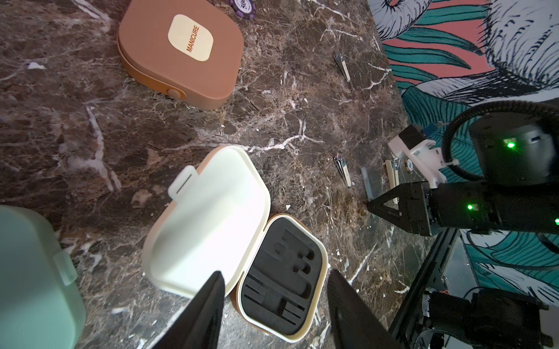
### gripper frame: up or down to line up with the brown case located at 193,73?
Up.

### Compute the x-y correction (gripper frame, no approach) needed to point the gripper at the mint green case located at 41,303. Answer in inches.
Left: 5.4 in, down: 1.2 in.

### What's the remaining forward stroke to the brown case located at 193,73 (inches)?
5.9 in.

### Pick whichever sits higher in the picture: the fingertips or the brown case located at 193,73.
The brown case located at 193,73.

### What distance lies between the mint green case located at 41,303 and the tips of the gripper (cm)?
14.1 cm.

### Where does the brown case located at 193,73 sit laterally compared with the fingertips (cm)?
Left: 8.0 cm.

